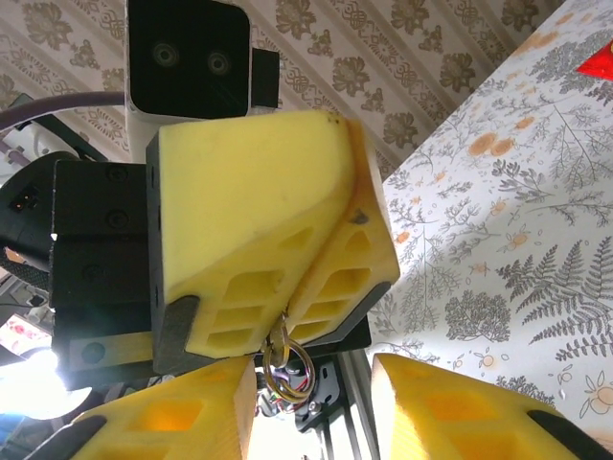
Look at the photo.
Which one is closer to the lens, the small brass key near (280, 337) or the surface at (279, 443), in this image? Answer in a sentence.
Looking at the small brass key near (280, 337) and the surface at (279, 443), the camera sits closer to the small brass key near (280, 337).
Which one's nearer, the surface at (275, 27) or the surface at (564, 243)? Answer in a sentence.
When the surface at (275, 27) and the surface at (564, 243) are compared by distance to the camera, the closer is the surface at (564, 243).
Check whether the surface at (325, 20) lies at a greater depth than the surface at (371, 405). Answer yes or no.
yes
